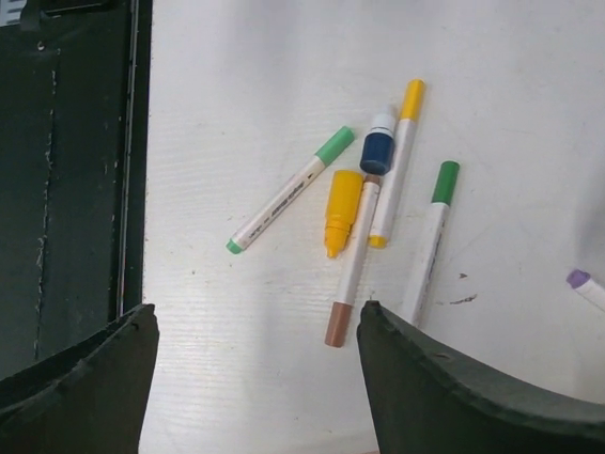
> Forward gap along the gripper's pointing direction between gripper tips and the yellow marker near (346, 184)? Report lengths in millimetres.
The approach-axis offset between the TCP and the yellow marker near (346, 184) is 160 mm.
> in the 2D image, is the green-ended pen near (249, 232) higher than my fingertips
Yes.
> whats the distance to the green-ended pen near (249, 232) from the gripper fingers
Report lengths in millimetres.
The green-ended pen near (249, 232) is located 188 mm from the end effector's fingertips.
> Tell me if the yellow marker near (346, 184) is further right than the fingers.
yes
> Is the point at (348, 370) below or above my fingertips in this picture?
In the picture, the point at (348, 370) is below the fingertips.
